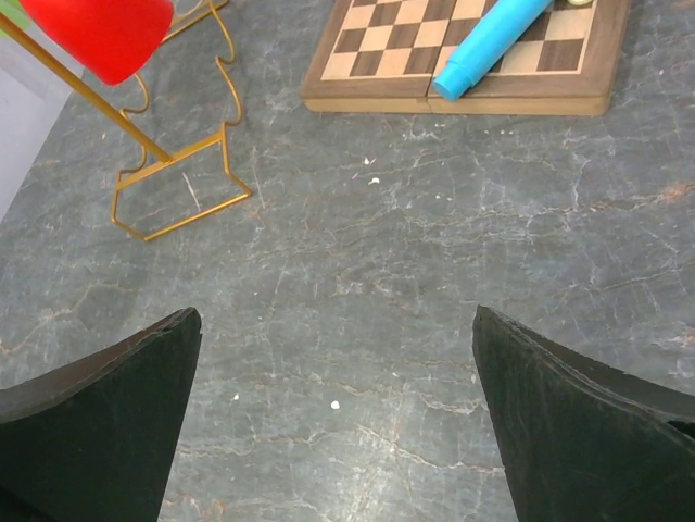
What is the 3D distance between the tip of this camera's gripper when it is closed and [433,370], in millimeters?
225

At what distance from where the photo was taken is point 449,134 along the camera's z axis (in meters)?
0.424

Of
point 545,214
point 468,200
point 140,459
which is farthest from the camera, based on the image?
point 468,200

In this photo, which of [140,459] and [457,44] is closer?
[140,459]

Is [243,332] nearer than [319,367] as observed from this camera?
No

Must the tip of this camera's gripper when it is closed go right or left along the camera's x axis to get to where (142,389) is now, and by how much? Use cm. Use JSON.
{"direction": "left", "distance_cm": 4.3}

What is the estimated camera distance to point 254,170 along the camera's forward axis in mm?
510

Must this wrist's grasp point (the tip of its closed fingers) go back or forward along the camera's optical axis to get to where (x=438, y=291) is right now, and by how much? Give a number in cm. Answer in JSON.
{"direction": "forward", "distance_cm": 22.6}

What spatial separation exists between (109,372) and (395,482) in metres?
0.292

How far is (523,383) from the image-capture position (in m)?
0.108

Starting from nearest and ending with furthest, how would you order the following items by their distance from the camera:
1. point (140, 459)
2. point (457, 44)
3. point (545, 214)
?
point (140, 459), point (545, 214), point (457, 44)

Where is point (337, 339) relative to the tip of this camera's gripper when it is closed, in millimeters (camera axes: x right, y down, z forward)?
(-5, 49, 247)

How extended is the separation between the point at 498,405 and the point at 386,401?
24.5cm

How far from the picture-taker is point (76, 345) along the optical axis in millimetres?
530

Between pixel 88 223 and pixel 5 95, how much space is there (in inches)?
12.94

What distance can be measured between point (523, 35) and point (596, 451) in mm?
403

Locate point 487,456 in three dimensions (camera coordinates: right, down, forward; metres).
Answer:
(0.095, 0.133, 0.319)

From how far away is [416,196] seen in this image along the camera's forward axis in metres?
0.415

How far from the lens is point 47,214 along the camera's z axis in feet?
2.149

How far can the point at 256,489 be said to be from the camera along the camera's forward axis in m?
0.378

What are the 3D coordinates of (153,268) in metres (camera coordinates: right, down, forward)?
(-0.218, 0.008, 0.521)

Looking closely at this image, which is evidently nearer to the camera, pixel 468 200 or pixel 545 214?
pixel 545 214

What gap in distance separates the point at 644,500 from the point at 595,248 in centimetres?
30.6

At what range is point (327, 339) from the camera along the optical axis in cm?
40.0

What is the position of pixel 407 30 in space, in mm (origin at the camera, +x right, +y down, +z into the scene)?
(58, -223, 456)

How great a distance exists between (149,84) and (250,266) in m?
0.376

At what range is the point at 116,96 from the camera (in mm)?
690
